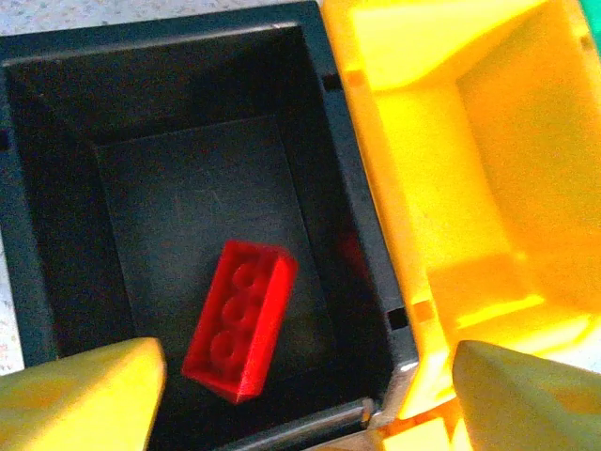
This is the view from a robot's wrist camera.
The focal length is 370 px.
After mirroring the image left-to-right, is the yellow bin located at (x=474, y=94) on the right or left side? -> left
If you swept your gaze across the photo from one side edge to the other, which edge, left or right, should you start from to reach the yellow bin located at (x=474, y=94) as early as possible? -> right
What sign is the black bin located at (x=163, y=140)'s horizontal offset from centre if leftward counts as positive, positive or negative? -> positive
